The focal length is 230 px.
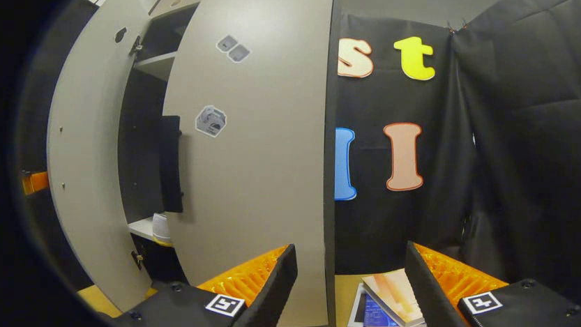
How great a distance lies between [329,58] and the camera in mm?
310

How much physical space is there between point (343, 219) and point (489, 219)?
2.057 ft

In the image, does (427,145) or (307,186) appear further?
(427,145)

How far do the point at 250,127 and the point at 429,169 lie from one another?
0.805 meters

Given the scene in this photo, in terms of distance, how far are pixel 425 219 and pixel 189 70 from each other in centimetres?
102.4

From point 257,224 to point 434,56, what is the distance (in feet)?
3.544

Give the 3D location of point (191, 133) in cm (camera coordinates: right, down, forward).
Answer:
(-16.2, -5.1, 33.2)

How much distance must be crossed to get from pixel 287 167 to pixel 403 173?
685mm

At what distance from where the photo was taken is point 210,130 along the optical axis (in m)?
0.330

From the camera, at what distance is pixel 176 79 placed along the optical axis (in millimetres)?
329

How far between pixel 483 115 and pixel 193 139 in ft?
3.106

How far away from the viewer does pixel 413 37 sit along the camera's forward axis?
791 millimetres

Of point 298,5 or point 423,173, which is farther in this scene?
point 423,173

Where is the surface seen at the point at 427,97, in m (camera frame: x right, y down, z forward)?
(0.580, -0.328, 0.794)

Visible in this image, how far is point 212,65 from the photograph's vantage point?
0.323 metres

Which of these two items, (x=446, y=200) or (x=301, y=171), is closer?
(x=301, y=171)

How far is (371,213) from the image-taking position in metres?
0.858

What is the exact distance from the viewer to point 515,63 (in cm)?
35.8

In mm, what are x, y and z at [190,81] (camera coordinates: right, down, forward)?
(-179, -147, 327)

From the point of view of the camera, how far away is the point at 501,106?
48.7 cm

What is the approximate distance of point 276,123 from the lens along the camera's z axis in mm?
321
